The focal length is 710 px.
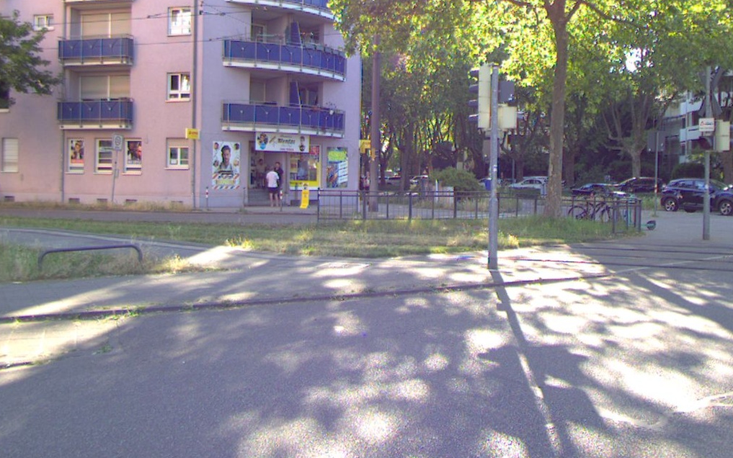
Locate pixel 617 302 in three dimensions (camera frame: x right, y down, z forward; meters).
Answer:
(3.10, 0.87, 8.76)

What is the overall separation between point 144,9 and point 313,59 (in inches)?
306

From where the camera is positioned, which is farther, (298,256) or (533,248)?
(533,248)

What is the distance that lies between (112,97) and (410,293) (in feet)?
83.3

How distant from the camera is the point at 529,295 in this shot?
944cm

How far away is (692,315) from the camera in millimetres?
8082

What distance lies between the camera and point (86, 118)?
31580 mm

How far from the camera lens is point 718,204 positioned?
29903 millimetres

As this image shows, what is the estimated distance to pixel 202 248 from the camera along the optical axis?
558 inches

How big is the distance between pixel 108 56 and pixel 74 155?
4797 millimetres

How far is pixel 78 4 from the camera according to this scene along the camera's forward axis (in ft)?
107

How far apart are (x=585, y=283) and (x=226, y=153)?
23.5 meters

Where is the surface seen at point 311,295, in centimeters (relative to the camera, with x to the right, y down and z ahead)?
(-72, 82, 931)

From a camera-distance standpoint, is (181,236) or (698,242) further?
(698,242)

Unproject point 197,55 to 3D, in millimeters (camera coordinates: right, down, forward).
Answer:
(-7299, -7171, 30361)

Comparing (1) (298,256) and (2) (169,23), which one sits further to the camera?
(2) (169,23)

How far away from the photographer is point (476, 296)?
30.5 feet

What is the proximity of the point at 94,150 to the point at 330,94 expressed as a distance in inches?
446

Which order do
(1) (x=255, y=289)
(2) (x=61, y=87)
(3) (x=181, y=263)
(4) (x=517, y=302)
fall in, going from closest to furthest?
(4) (x=517, y=302), (1) (x=255, y=289), (3) (x=181, y=263), (2) (x=61, y=87)

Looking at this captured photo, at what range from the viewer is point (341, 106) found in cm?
3580

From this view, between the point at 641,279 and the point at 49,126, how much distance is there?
96.3ft

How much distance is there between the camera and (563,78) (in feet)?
78.4

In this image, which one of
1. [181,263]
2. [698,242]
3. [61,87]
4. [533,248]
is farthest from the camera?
[61,87]
